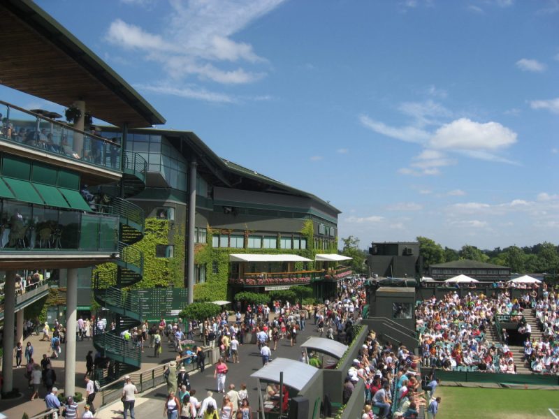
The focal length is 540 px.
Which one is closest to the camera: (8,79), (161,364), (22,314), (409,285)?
(8,79)

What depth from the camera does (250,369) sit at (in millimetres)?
24719

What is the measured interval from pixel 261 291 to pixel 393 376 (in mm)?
28266

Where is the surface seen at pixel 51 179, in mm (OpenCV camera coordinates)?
(-7202, -960, 17156)

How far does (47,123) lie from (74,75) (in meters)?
3.26

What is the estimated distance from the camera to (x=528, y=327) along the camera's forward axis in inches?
1473

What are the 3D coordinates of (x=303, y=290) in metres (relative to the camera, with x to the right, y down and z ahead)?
(2.41, 8.15, 54.41)

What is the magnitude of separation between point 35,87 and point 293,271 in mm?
38562

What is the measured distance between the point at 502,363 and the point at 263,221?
2784 cm

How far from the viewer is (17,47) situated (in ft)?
55.9

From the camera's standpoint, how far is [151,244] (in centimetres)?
3966

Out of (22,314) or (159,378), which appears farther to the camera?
(22,314)

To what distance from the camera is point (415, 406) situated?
61.4 feet

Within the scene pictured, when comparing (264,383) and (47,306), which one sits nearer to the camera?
(264,383)

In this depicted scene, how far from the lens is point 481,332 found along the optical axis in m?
37.1

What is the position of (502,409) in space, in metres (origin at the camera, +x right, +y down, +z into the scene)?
(10.49, 9.44, 25.62)

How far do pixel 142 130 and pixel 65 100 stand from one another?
16.4 meters

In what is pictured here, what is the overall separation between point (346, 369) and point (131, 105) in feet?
44.4

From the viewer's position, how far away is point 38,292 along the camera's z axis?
3194cm

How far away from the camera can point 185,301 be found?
40.5 m

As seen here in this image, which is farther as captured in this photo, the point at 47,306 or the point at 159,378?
the point at 47,306

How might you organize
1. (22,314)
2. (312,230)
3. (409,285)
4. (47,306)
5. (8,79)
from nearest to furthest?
1. (8,79)
2. (22,314)
3. (47,306)
4. (409,285)
5. (312,230)

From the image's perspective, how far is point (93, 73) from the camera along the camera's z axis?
19.4 metres
